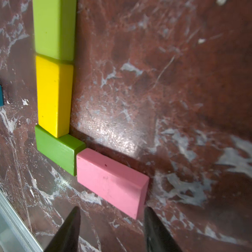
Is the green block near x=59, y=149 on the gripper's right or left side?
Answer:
left
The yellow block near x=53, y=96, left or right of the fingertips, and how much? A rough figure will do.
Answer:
5 centimetres left
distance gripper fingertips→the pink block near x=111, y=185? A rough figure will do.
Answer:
2 centimetres
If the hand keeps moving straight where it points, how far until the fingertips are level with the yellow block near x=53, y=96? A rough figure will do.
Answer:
5 centimetres
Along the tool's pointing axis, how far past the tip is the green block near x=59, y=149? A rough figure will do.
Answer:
5 centimetres
